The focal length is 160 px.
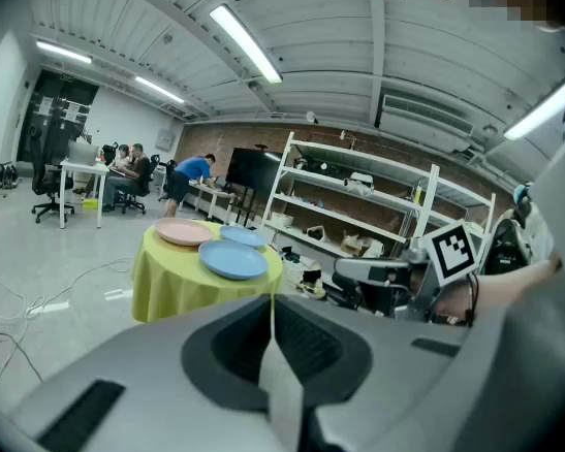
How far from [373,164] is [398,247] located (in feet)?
4.199

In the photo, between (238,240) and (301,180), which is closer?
(238,240)

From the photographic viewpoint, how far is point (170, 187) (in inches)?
86.16

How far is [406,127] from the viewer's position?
1718 millimetres

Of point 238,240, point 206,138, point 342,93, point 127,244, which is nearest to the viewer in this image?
point 238,240

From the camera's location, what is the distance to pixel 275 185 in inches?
87.34

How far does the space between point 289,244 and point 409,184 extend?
220.1cm

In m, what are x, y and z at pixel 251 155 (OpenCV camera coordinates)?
(-0.548, -1.273, 2.603)

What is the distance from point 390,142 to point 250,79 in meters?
2.449

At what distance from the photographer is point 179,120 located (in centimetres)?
406.5

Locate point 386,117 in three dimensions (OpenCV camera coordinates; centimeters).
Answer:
(150.5, -152.0, 171.3)

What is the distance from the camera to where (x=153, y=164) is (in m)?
2.177

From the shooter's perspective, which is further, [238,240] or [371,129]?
[371,129]

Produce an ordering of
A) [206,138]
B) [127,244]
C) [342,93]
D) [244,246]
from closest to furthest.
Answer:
[244,246] → [127,244] → [342,93] → [206,138]

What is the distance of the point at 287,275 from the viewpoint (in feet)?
6.276

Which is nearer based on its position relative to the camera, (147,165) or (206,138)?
(147,165)

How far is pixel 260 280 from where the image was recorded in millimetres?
499

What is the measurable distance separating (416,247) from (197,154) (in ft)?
16.532

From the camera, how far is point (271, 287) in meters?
0.522

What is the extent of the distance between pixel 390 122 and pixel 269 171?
6.729 feet

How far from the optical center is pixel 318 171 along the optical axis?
2.019 m

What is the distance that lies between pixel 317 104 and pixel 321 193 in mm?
1693

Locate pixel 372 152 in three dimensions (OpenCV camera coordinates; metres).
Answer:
(1.496, -1.200, 2.243)
